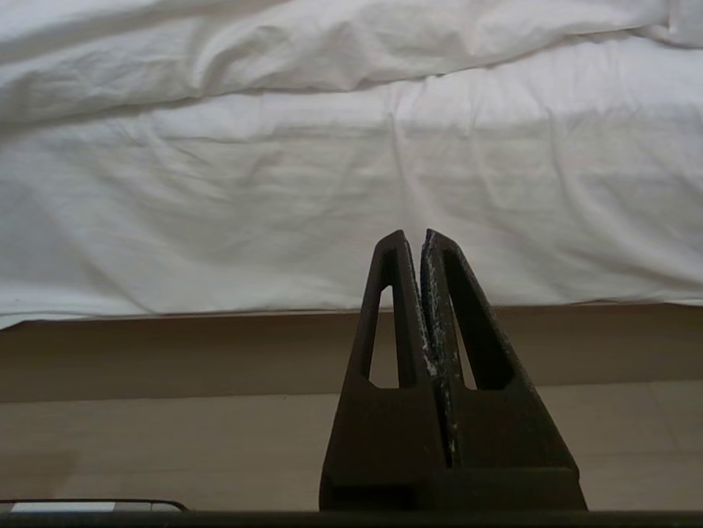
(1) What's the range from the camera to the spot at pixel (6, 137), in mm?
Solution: Depth: 473 mm.
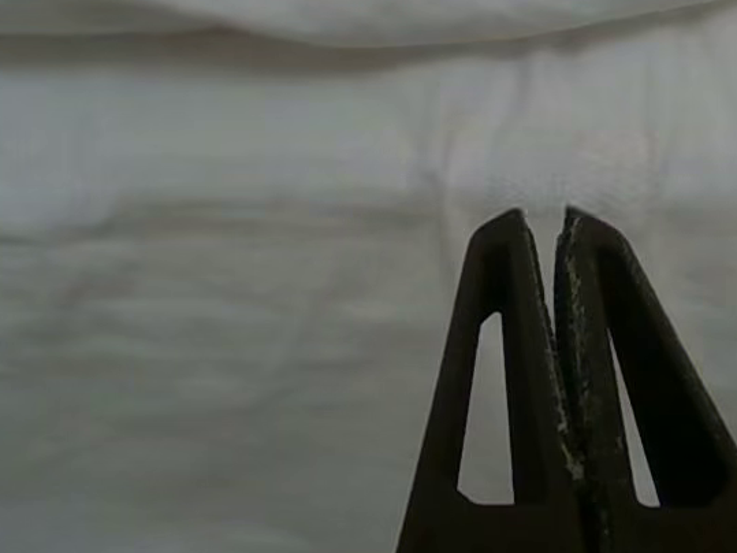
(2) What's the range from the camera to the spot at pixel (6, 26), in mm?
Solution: Depth: 292 mm.
